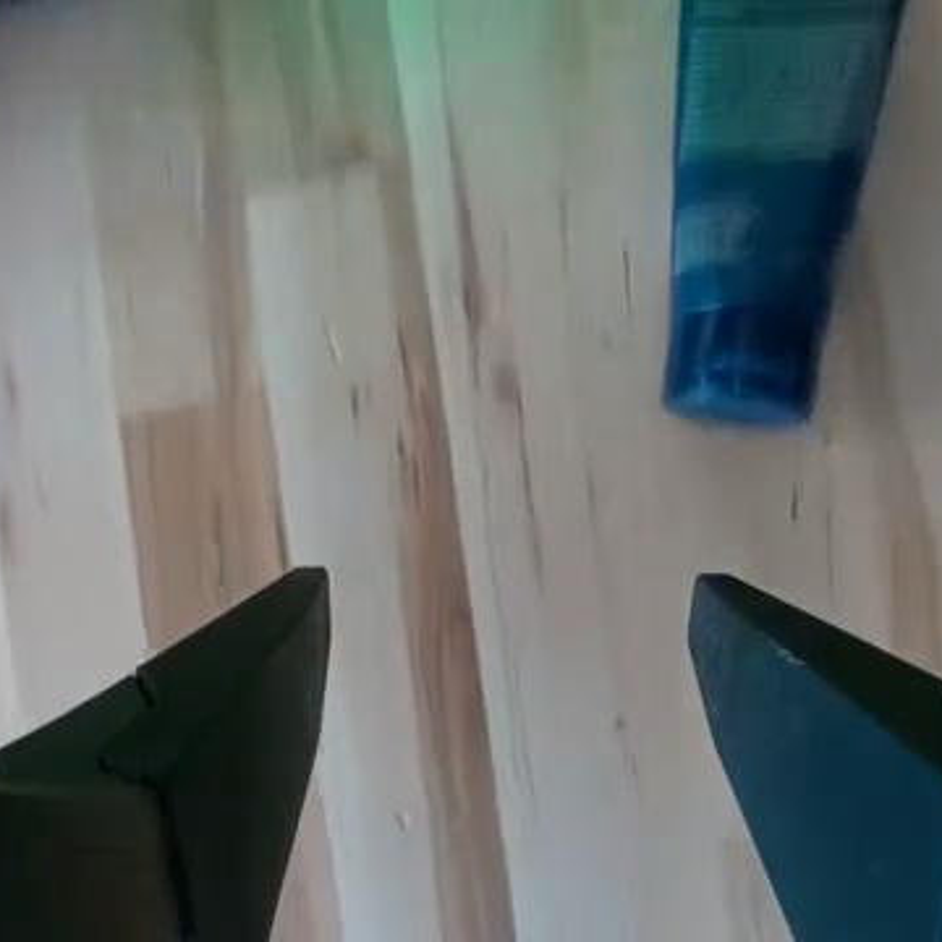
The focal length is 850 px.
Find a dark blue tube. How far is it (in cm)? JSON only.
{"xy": [762, 213], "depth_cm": 15.7}
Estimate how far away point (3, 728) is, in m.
0.231
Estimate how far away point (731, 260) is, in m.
0.158
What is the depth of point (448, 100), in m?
0.194
